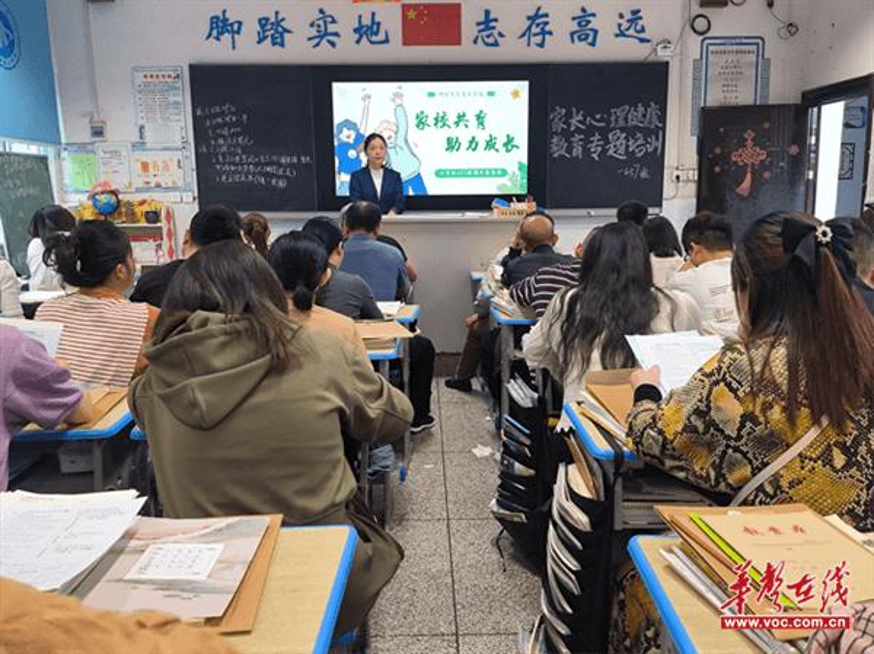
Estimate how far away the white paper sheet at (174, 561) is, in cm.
104.7
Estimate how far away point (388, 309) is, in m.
3.390
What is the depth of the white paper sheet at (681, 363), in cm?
179.4
